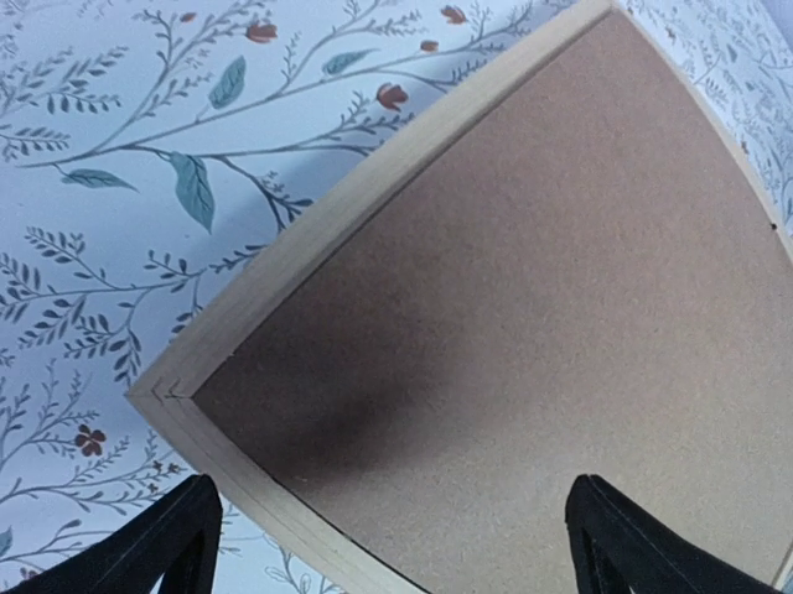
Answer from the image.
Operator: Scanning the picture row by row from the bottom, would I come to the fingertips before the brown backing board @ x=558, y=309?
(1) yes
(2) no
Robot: 1
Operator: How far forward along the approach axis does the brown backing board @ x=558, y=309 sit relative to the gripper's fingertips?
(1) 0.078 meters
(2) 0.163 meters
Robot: 1
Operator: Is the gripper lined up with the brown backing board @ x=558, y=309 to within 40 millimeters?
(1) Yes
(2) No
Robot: 2
